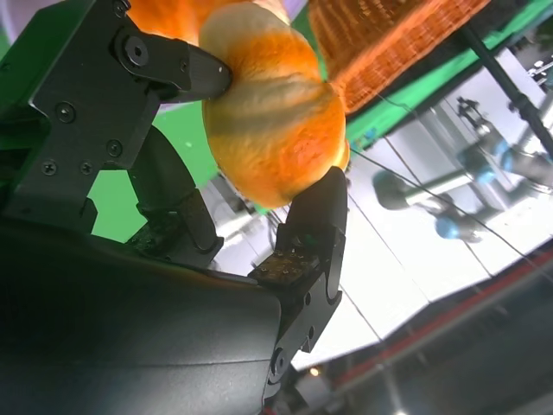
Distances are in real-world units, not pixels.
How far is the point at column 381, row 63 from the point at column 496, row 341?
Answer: 3.27 m
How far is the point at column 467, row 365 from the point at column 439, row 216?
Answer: 2.01 m
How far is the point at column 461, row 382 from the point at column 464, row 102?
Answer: 2.49 m
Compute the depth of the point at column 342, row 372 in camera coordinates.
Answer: 3.37 m
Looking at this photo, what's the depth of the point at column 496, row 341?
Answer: 2.84 m
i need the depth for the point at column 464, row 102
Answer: 1.30 m
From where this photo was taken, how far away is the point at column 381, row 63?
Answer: 0.40 m
